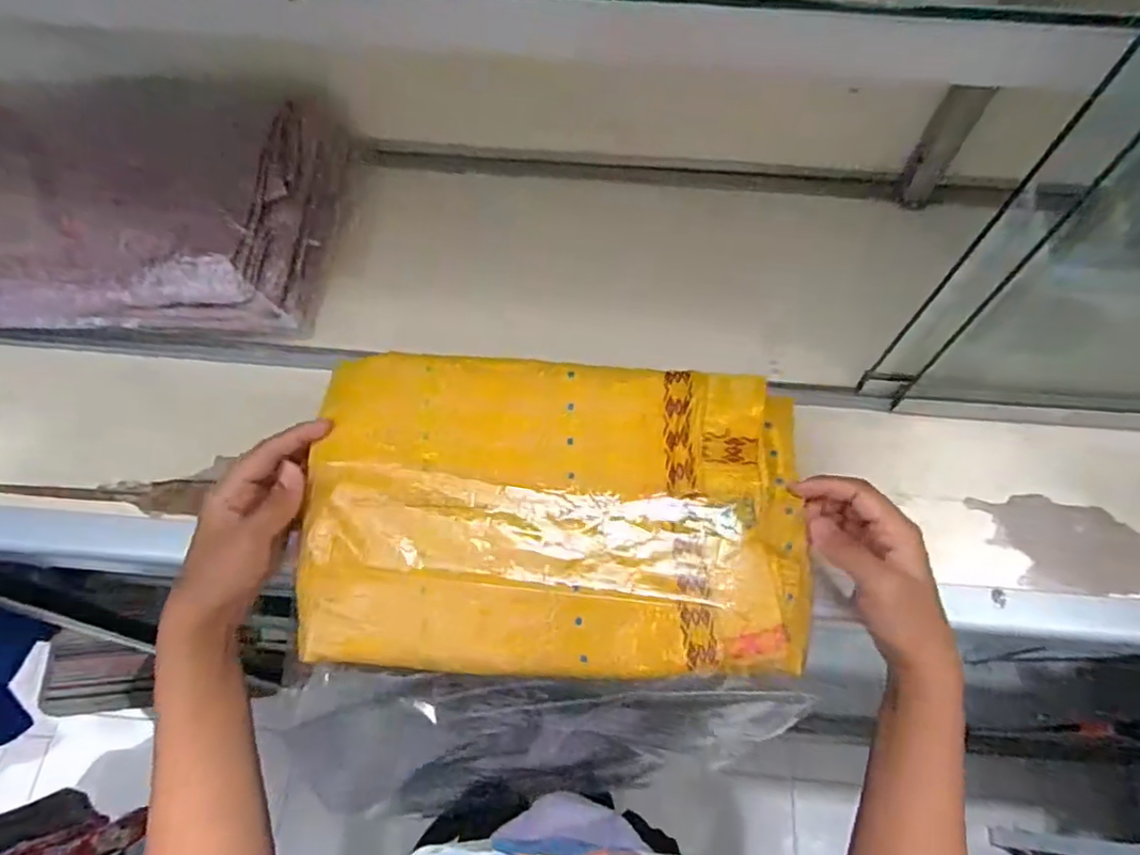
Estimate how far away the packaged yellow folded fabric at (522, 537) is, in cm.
39.9
